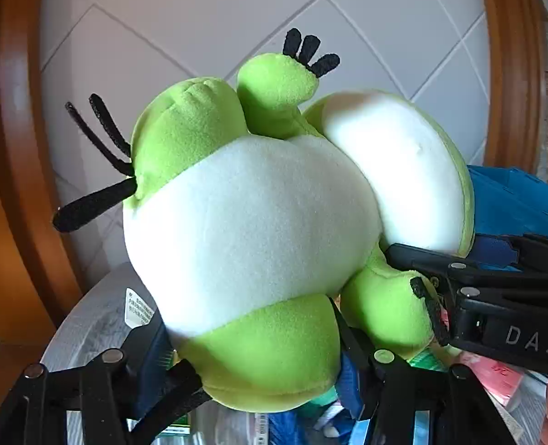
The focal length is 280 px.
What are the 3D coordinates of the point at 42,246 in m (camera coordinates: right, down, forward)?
(-0.570, 0.058, 0.520)

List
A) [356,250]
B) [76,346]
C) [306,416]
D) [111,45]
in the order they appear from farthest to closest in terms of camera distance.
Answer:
[111,45], [76,346], [306,416], [356,250]

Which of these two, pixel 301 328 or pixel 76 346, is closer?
pixel 301 328

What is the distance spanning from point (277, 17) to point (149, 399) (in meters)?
0.776

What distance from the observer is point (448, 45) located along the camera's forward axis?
0.718 m

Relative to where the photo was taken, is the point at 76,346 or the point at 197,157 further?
the point at 76,346

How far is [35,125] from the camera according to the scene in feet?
1.426

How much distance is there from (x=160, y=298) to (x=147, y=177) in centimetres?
4.4

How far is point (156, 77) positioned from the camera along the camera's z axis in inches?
22.37

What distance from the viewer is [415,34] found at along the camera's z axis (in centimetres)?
67.7

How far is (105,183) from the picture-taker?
24.90 inches

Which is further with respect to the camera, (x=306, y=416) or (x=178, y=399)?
(x=306, y=416)

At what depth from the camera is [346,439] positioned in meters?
0.325

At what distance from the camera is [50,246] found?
533mm

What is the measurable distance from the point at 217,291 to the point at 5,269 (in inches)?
30.97

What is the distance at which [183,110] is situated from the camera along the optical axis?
9.8 cm

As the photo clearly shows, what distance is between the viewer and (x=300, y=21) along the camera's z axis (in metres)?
0.597

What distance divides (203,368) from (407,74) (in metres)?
0.947

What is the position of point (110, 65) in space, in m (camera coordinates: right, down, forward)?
(-0.383, -0.389, 0.517)

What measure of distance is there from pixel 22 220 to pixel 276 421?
0.696m

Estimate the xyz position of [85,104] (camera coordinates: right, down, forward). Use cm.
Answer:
(-45.7, -29.9, 53.6)

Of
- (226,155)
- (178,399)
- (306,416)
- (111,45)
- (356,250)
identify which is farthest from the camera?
(111,45)

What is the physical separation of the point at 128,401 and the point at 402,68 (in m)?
0.960
